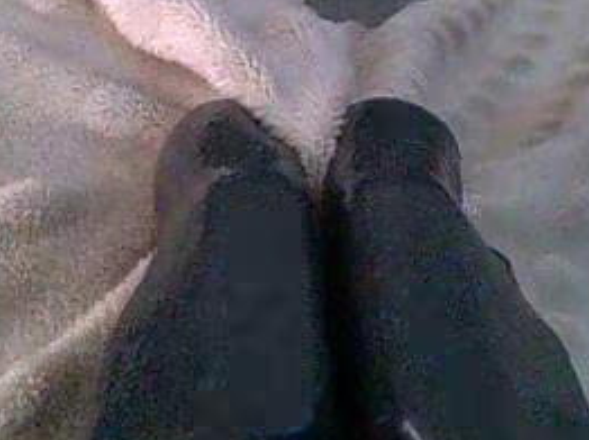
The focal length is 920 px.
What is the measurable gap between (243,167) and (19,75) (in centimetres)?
4.7

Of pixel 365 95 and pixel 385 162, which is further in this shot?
pixel 365 95

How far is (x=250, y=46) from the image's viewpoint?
0.352ft

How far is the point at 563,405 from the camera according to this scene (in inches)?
2.50

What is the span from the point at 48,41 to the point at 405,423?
3.14 inches

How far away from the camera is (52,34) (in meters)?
0.120

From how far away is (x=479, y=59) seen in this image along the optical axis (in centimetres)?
13.5

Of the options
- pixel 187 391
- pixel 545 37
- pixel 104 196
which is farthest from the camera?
pixel 545 37

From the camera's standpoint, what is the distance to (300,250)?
0.071m

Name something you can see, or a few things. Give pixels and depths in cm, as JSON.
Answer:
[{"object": "fabric", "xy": [5, 84], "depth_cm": 11.3}]

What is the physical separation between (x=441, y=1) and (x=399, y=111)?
0.057 metres

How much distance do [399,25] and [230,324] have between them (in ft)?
0.267

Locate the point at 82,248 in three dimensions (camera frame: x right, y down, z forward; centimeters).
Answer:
(-2.3, 0.3, 9.8)

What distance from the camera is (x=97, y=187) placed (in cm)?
10.4

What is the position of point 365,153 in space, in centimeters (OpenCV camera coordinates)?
(0.7, -0.6, 8.5)

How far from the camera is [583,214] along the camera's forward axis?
11.4 cm

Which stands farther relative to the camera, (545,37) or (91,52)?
(545,37)

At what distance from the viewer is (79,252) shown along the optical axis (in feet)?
0.321
